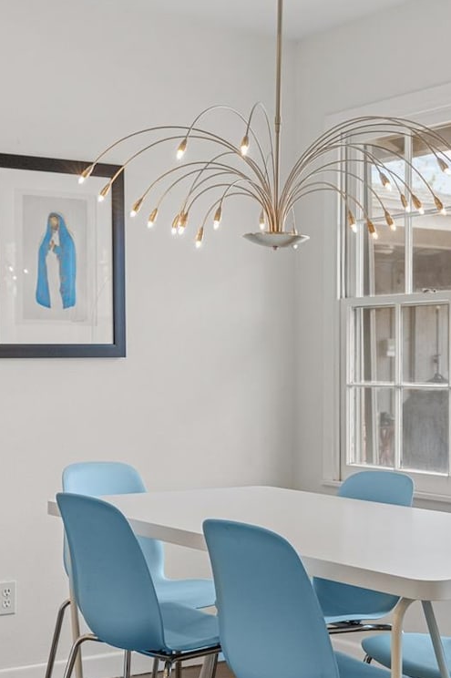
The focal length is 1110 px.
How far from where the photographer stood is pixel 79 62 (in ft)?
15.4

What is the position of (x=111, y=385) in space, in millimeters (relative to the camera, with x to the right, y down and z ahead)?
(-488, 201, 4749)

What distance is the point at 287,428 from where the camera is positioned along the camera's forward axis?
17.3ft

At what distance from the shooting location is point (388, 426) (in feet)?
15.8

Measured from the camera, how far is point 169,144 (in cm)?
494

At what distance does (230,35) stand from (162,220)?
3.11 ft

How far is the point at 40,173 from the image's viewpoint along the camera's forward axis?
4.57 m

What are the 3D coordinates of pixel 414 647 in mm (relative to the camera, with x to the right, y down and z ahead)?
(549, 897, 3197)

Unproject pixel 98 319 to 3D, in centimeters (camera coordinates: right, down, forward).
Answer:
(-54, -8, 470)

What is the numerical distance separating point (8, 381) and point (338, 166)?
1.78 m

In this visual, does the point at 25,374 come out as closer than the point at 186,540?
No

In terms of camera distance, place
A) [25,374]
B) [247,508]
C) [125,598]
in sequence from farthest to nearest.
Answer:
[25,374] > [247,508] > [125,598]

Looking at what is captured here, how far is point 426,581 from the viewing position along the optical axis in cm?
229

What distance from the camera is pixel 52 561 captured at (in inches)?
180

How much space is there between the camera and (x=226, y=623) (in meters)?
2.63

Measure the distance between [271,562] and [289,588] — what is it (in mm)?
67

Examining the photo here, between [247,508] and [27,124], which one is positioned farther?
[27,124]

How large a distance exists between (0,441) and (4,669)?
0.91 metres

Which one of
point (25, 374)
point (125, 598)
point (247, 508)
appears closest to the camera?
point (125, 598)

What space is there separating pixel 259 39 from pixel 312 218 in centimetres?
87

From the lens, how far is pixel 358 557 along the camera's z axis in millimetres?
2603

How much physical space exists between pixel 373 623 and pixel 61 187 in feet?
7.10

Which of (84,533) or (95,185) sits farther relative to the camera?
(95,185)
